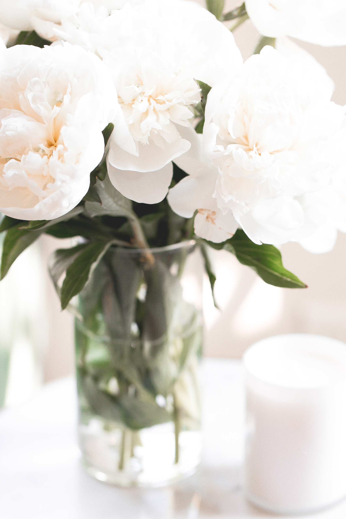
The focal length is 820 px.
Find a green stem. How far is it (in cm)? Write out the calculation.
Pixel: (176, 428)
Edges: (173, 393), (177, 462)
Size in the image = √((177 - 173)² + (462 - 393)²) = 69 px
Actual size ≈ 6.5 cm
Depth = focal length · actual size / size in the image = 820 · 6.5 / 69 = 77.2 cm
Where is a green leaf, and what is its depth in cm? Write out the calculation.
Pixel: (260, 260)
Edges: (204, 240), (306, 287)
Size in the image = √((306 - 204)² + (287 - 240)²) = 112 px
Actual size ≈ 8.9 cm
Depth = focal length · actual size / size in the image = 820 · 8.9 / 112 = 65.2 cm
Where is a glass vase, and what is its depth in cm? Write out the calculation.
Pixel: (141, 367)
Edges: (135, 485), (146, 250)
Size in the image = √((146 - 135)² + (485 - 250)²) = 235 px
Actual size ≈ 21.4 cm
Depth = focal length · actual size / size in the image = 820 · 21.4 / 235 = 74.7 cm
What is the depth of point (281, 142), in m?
0.55
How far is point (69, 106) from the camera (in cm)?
52.5
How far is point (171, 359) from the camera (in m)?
0.74
